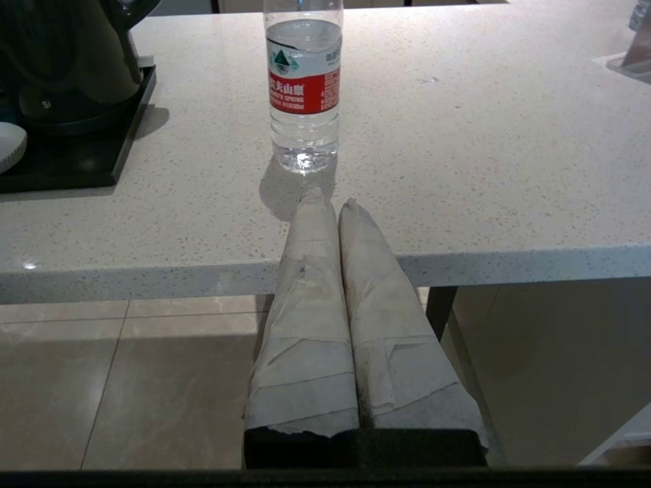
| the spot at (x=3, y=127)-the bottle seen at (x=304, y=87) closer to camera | the bottle seen at (x=304, y=87) |
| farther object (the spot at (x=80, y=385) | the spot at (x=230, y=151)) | the spot at (x=80, y=385) |
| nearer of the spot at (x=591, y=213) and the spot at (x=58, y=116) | the spot at (x=591, y=213) |
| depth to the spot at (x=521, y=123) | 445 millimeters |
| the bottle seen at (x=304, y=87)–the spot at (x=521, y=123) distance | 235 millimeters |
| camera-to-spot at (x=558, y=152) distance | 408 millimeters |
